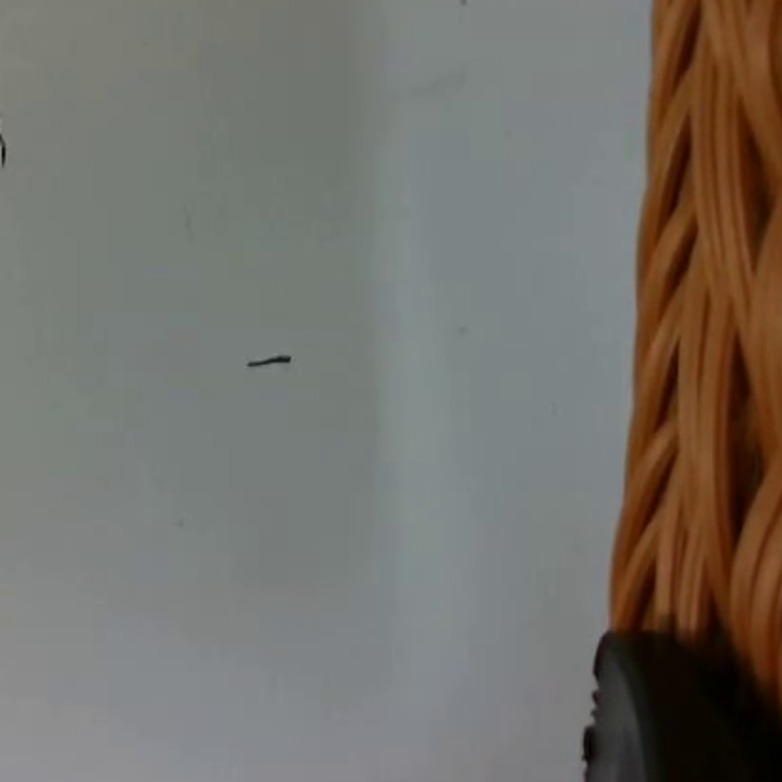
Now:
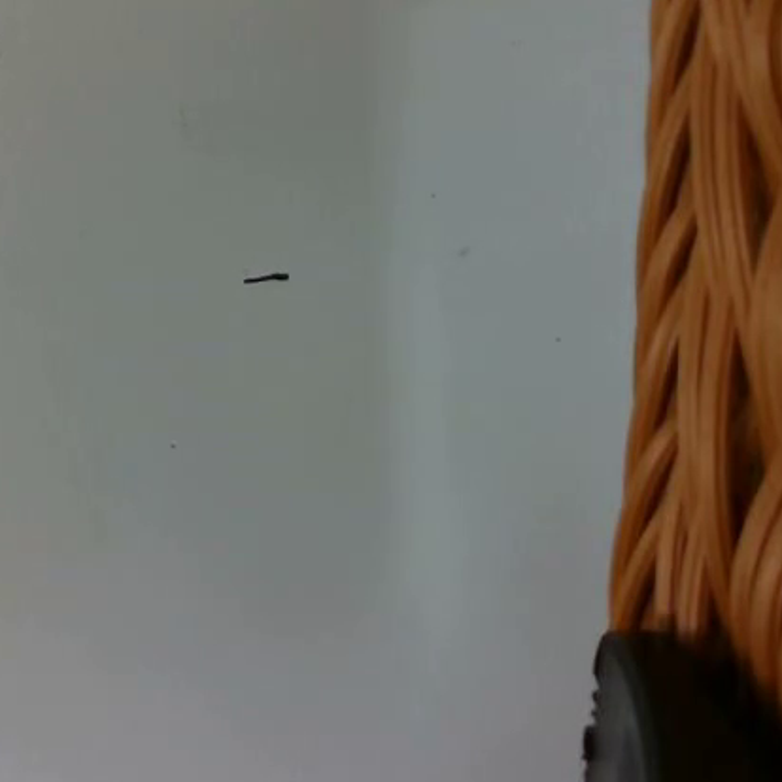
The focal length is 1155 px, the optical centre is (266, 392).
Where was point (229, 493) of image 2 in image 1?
[237, 570]
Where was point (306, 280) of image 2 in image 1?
[308, 363]
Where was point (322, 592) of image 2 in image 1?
[329, 661]
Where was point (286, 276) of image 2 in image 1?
[288, 359]
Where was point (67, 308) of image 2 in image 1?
[77, 399]
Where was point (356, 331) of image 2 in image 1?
[356, 408]
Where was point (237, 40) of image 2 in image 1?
[235, 138]
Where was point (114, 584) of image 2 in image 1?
[127, 662]
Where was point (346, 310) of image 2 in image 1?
[346, 389]
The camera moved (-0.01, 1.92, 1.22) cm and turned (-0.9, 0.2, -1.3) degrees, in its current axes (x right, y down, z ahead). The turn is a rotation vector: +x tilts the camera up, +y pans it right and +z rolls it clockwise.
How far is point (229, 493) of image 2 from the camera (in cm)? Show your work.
Match in image 1: (237, 570)
Lens distortion: small
Corrected for the turn = (237, 570) rotated by (0.9, -0.2, 1.3) degrees = (229, 551)
Parallax in y = 551 - 493 = 58 px
Pixels from centre = 551 - 392 = 159 px
Depth = (focal length * move down - pixels from centre * move ahead) / parallax = (1155 * 1.92 - 159 * 1.22) / 58 = (2217.6 - 193.98) / 58 = 2023.62 / 58 = 34.9 cm
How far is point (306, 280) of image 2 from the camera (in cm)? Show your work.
Match in image 1: (308, 363)
Lens distortion: small
Corrected for the turn = (308, 363) rotated by (0.9, -0.2, 1.3) degrees = (305, 346)
Parallax in y = 346 - 280 = 66 px
Pixels from centre = 346 - 392 = -46 px
Depth = (focal length * move down - pixels from centre * move ahead) / parallax = (1155 * 1.92 - (-46) * 1.22) / 66 = (2217.6 - (-56.12)) / 66 = 2273.72 / 66 = 34.5 cm
